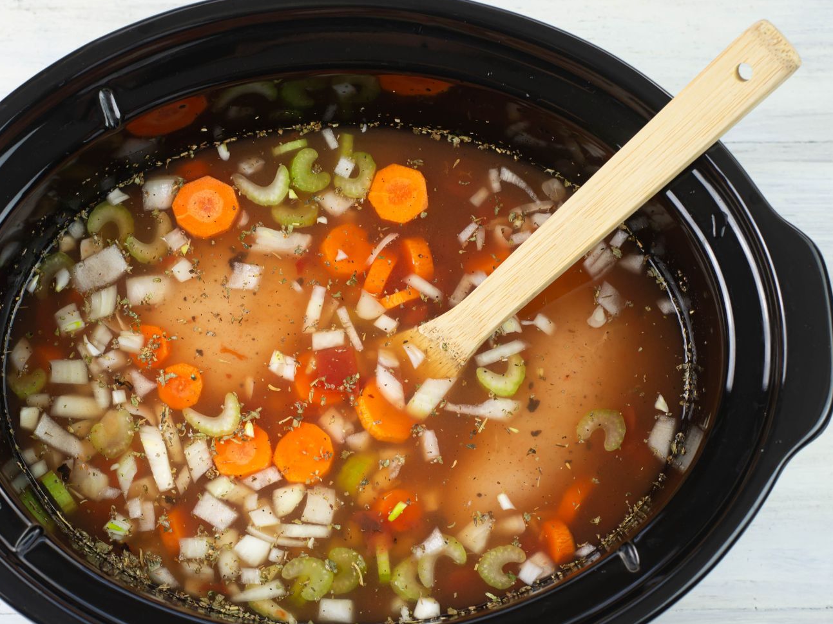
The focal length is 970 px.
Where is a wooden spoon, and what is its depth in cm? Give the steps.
Position in the image: (613, 195)
Edges: (422, 365), (784, 38)
Size in pixels = √((784 - 422)² + (365 - 38)²) = 488 px
Actual size ≈ 17.1 cm
Distance from the camera = focal length × actual size / size in pixels = 970 × 17.1 / 488 = 34.0 cm
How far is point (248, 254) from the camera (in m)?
0.402
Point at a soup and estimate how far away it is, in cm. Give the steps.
Position in the image: (310, 391)
Edges: (13, 359), (681, 406)
Size in pixels = √((681 - 13)² + (406 - 359)²) = 670 px
Actual size ≈ 27.5 cm
Distance from the camera = focal length × actual size / size in pixels = 970 × 27.5 / 670 = 39.8 cm
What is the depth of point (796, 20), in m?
0.417
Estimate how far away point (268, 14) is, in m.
0.350
